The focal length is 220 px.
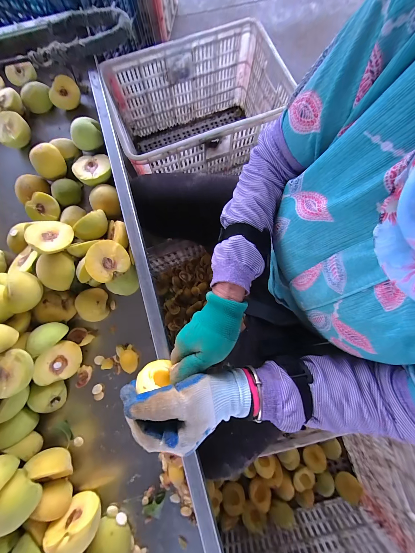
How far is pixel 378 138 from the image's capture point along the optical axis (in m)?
0.167

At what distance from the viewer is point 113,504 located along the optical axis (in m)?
0.348

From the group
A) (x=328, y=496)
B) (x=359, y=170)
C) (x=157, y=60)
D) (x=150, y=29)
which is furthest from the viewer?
(x=150, y=29)

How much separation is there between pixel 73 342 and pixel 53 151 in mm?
348

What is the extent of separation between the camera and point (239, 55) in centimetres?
66.7

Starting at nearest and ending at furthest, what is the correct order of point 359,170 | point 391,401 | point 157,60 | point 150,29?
point 359,170 → point 391,401 → point 157,60 → point 150,29

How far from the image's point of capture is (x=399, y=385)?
240mm

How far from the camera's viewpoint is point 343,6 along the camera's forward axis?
0.903 meters

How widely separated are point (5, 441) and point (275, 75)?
3.284 ft

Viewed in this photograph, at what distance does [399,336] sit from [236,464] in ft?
1.002

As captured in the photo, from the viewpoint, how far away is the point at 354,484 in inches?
25.32

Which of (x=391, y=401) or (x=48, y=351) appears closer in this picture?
(x=391, y=401)

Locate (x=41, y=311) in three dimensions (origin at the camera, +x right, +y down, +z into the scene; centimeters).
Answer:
(-27.4, 5.6, 36.0)

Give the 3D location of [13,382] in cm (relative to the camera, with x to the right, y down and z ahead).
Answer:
(-25.6, 13.9, 29.4)

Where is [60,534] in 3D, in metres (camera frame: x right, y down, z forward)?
(-0.188, 0.330, 0.297)

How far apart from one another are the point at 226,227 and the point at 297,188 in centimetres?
10.2

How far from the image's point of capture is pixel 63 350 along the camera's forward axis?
0.352 meters

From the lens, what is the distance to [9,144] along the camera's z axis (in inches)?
16.27

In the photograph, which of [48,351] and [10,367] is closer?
[10,367]

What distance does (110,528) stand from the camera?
0.329m

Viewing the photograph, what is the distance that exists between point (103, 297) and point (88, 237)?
11.0cm

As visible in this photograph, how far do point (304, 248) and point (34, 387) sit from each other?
1.412 feet

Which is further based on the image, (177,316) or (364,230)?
(177,316)
